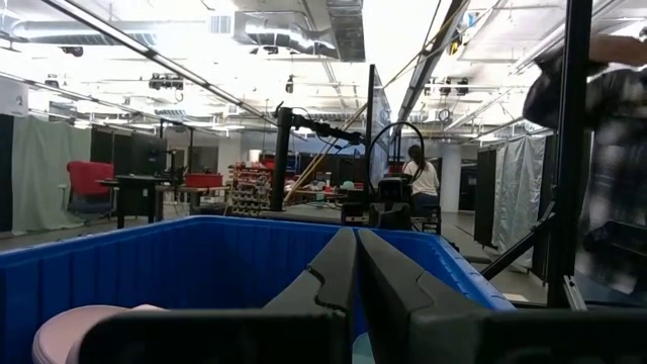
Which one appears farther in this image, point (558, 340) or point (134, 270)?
point (134, 270)

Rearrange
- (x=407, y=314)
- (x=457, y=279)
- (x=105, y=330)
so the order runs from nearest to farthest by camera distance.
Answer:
1. (x=105, y=330)
2. (x=407, y=314)
3. (x=457, y=279)

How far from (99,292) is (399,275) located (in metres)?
0.420

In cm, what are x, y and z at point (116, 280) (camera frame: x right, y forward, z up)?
(-25.5, 39.5, -12.1)

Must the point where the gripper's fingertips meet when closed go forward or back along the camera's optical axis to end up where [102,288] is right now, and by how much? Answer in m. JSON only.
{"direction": "forward", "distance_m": 0.266}

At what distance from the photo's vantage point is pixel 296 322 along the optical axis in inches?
1.38

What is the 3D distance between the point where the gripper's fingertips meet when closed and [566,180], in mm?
698

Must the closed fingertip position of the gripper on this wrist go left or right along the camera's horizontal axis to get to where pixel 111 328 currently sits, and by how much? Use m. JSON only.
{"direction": "left", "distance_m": 0.033}

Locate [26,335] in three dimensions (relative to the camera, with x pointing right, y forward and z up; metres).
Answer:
(-0.273, 0.296, -0.140)

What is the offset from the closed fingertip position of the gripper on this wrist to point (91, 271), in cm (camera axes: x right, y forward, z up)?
(-27.0, 24.9, -8.1)

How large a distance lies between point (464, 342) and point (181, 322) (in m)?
0.033

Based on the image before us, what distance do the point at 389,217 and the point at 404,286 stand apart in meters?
0.675

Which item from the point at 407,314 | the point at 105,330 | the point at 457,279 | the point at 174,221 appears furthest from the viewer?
the point at 174,221

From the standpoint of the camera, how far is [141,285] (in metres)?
0.436

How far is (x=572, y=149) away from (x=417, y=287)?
28.18 inches

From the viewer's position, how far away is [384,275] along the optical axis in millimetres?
73

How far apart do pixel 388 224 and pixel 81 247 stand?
0.556 m

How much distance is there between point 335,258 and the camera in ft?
0.266

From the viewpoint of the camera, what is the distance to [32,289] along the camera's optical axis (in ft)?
0.981

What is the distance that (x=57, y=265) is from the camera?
0.320 m

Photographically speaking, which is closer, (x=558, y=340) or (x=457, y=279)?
(x=558, y=340)

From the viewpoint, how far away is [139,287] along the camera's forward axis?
434 millimetres

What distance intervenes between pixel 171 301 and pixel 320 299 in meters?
0.524

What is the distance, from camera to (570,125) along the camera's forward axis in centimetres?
60.4

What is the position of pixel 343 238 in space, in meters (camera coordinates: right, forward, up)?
(0.005, 0.096, -0.017)

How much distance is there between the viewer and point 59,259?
0.322 meters
